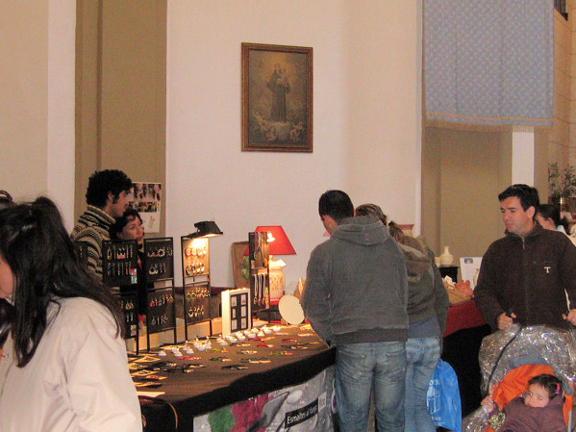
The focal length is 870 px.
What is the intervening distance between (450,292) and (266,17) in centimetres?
320

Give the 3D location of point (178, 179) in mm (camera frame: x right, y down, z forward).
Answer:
(-950, -316, 7581)

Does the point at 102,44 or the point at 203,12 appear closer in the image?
the point at 102,44

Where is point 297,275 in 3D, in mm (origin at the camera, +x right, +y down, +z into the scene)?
(91, 559, 8108)

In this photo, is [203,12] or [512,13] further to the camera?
[512,13]

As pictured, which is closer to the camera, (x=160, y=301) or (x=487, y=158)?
(x=160, y=301)

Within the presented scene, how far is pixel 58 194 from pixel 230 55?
2.34 m

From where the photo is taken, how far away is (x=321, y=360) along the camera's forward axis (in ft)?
14.2

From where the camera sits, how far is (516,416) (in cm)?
407

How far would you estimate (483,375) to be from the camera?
4.37 metres

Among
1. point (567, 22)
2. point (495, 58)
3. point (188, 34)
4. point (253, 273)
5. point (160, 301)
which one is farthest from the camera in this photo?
point (567, 22)

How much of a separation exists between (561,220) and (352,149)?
213 centimetres

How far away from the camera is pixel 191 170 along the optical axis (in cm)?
766

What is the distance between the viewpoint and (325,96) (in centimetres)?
828

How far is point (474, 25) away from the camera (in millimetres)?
9448

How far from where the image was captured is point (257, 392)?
12.2ft

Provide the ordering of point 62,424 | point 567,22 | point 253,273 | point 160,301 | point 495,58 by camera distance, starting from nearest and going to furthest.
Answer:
point 62,424, point 160,301, point 253,273, point 495,58, point 567,22

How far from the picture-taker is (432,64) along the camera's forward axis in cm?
918

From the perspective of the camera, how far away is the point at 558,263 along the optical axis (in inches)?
183

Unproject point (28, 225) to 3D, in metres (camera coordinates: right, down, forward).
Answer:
(-0.58, 0.02, 1.97)

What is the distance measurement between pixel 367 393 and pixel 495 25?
20.9ft

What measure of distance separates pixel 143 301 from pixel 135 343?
0.20 metres

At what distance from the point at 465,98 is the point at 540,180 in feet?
8.74
